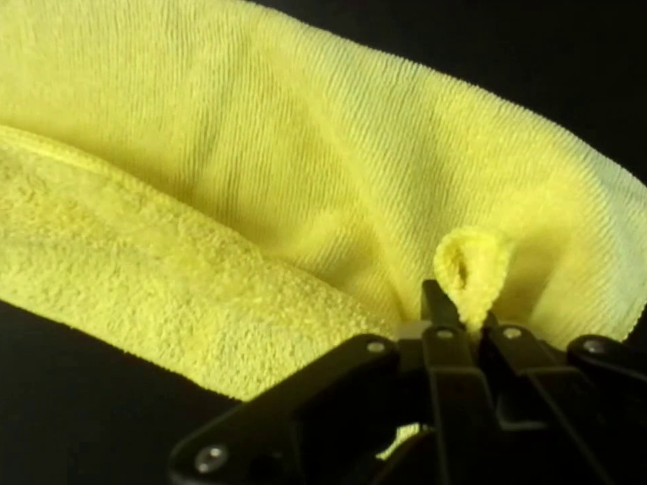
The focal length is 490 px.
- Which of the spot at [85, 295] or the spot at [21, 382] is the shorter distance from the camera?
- the spot at [85, 295]
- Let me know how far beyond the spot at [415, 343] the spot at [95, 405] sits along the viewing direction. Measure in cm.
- 11.1cm
